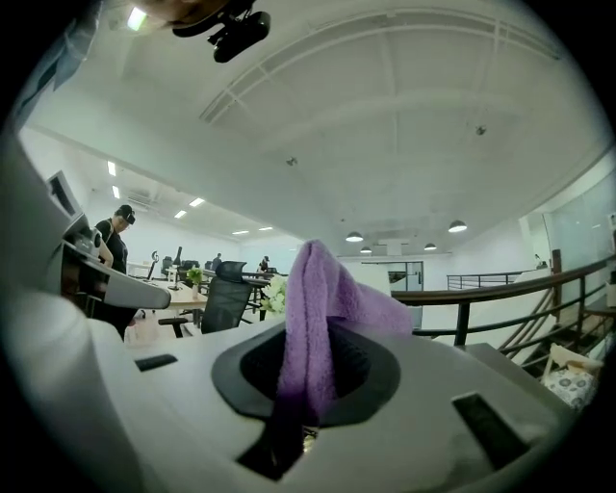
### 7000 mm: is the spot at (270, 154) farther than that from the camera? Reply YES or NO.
NO

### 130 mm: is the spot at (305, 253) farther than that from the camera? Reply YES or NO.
NO

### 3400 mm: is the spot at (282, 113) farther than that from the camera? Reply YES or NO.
NO

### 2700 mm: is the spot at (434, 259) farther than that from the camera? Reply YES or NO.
YES

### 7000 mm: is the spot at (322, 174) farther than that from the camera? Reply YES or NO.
NO

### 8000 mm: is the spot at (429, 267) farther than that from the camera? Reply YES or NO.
NO

